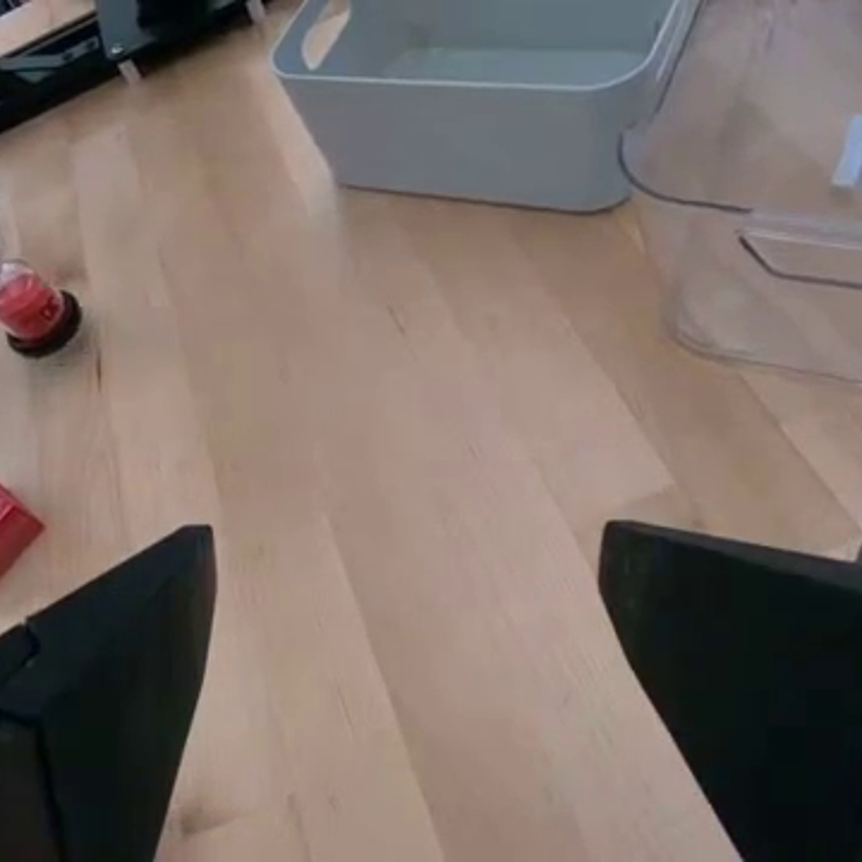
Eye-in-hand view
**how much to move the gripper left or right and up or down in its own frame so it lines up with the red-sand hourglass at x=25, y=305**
184mm left / 30mm down

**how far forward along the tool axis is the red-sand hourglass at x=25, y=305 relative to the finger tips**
324mm

